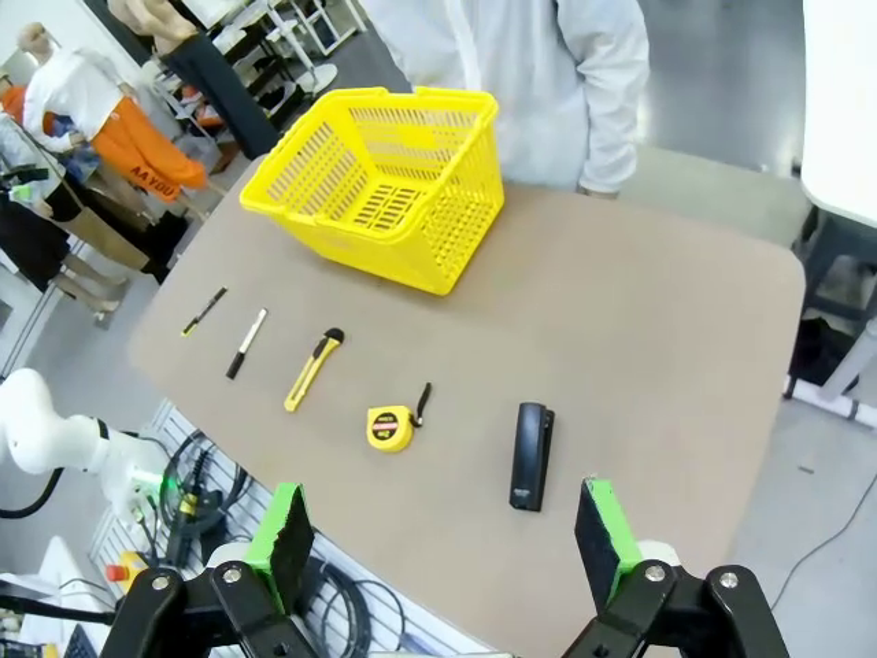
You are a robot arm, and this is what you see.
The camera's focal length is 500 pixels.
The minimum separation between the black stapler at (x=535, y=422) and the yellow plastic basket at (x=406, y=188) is 19.7 cm.
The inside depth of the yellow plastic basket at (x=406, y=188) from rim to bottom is 19.0 cm.
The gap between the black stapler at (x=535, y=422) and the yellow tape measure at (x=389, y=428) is 14.1 cm.
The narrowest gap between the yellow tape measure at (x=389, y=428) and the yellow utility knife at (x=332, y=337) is 12.9 cm.
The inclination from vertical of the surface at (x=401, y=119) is 10°.
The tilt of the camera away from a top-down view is 36°.
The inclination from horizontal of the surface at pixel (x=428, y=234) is 77°.
